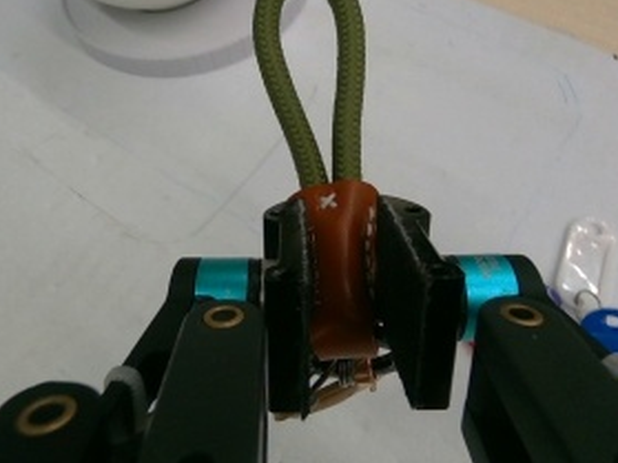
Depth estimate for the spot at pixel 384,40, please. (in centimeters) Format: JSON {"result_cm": 29.2}
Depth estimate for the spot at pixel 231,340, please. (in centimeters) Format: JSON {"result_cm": 6.5}
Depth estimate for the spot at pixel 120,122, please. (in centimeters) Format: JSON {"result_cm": 27.8}
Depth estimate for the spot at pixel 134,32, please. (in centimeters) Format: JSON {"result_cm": 29.2}
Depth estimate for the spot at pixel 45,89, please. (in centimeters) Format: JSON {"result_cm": 29.4}
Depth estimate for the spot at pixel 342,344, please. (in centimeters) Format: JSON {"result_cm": 9.4}
